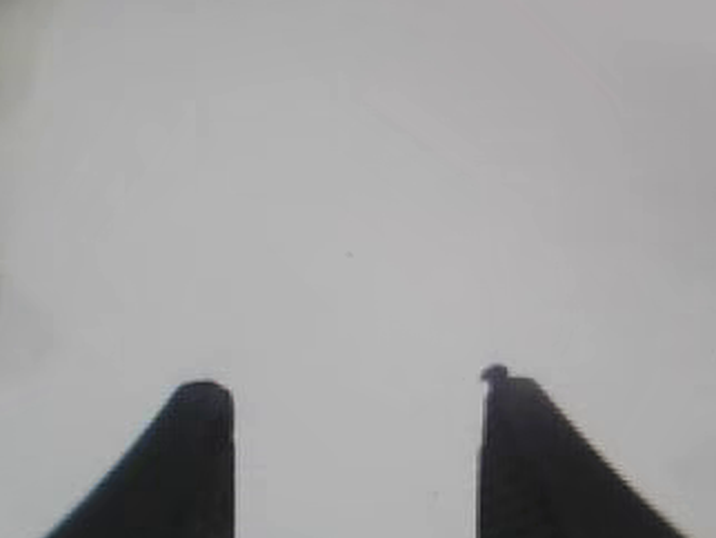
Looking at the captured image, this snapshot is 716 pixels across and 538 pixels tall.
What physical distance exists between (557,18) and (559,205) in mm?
109

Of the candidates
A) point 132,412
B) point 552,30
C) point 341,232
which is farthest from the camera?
point 552,30

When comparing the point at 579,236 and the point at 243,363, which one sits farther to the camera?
the point at 579,236

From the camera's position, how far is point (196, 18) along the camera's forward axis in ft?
1.720

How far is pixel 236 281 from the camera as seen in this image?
469 millimetres

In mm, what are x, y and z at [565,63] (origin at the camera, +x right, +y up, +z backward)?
(104, 102, -540)

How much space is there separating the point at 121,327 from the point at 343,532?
12.1 cm

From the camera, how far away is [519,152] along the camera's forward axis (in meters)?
0.515

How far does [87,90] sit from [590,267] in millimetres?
243

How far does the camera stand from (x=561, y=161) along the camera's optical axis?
0.516 metres

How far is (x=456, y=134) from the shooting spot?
51.5 centimetres

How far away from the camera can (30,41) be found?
50.7 cm

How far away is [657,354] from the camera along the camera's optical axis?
480 millimetres

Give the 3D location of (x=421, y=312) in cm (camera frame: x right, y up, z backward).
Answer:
(2.7, -1.8, -47.4)

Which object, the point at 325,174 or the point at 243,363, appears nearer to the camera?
the point at 243,363

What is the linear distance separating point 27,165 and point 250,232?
0.337 ft

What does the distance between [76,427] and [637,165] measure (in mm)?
280

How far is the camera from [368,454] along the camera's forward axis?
0.445 m

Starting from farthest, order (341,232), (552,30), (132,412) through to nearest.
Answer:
(552,30) > (341,232) > (132,412)

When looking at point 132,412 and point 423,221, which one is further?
point 423,221

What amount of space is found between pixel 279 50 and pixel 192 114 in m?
0.056

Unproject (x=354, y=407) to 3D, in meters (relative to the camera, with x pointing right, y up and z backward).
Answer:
(-0.001, -0.056, -0.452)

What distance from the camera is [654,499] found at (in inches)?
17.87
